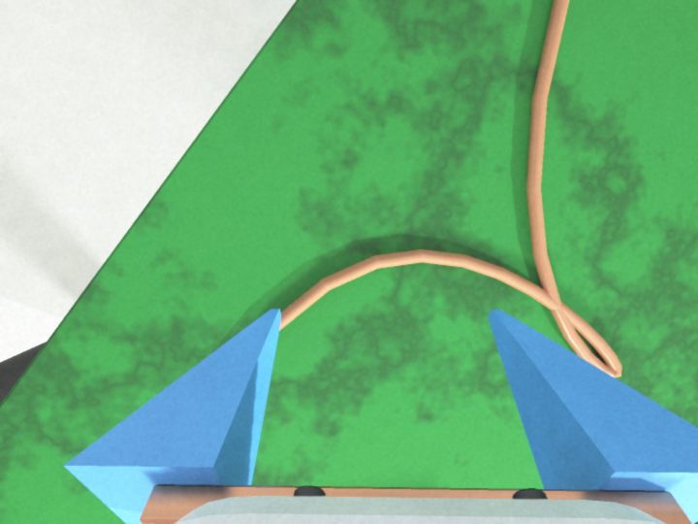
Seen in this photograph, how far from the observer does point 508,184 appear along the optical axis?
16.6 centimetres

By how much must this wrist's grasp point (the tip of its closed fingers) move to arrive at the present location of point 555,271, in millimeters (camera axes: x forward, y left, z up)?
(67, -99, 12)

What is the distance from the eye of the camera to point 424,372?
17.5 centimetres

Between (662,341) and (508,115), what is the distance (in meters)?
0.157

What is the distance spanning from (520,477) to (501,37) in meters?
0.237

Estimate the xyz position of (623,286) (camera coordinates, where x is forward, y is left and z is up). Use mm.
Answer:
(180, -152, -14)

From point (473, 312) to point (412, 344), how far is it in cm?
3.7

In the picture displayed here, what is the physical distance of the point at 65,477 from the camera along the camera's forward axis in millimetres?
165

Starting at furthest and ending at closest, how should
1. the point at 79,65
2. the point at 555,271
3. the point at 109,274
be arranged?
the point at 79,65 → the point at 555,271 → the point at 109,274

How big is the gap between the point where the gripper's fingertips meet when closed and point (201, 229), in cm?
10.0

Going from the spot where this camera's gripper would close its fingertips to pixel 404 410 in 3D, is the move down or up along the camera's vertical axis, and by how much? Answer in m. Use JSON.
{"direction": "down", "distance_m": 0.064}

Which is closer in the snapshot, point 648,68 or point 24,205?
point 648,68

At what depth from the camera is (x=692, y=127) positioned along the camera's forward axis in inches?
6.74

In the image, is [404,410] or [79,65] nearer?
[404,410]

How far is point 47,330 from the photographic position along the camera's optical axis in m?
0.766

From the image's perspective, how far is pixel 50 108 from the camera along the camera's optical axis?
2.318ft

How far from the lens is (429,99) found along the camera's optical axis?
15.7 cm

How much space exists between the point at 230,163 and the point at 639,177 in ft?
0.689

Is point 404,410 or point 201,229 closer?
point 201,229

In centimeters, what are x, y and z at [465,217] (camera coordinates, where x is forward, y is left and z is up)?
(16.6, -6.0, 2.3)

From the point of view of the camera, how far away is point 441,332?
0.568 ft

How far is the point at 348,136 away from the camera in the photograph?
15.6 centimetres

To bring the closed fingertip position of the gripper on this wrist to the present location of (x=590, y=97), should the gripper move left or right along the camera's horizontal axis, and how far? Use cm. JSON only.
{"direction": "right", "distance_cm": 11.0}

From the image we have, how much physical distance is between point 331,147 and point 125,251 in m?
0.109

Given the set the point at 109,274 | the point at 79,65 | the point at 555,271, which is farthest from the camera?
the point at 79,65

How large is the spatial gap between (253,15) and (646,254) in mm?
852

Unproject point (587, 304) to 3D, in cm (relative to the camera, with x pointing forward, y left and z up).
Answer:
(17.9, -13.2, -2.3)
